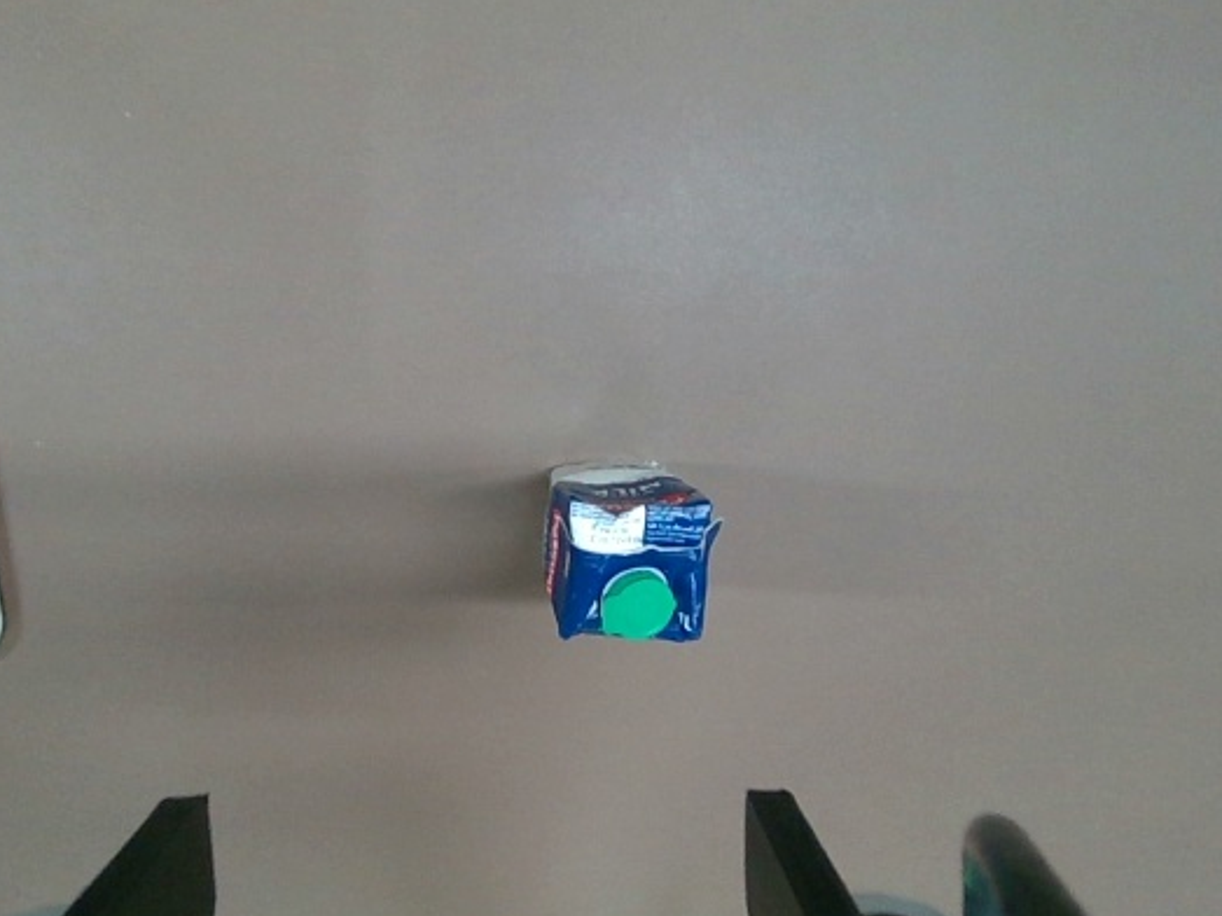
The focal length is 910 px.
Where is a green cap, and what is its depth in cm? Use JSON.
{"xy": [639, 604], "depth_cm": 41.4}
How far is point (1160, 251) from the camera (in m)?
0.560
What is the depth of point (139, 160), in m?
0.564
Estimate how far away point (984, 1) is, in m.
0.538
